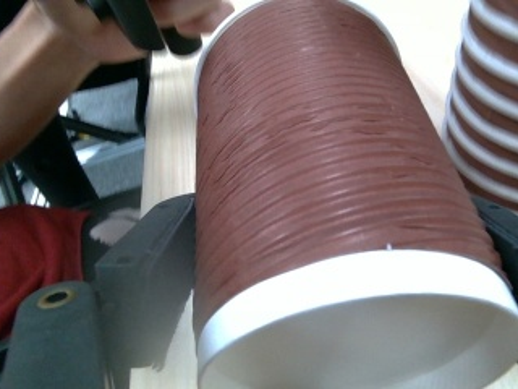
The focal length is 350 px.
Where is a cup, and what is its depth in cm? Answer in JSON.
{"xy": [314, 162], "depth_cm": 6.4}
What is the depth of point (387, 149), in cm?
6.7
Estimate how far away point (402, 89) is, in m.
0.08
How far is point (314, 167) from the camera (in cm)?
6.3
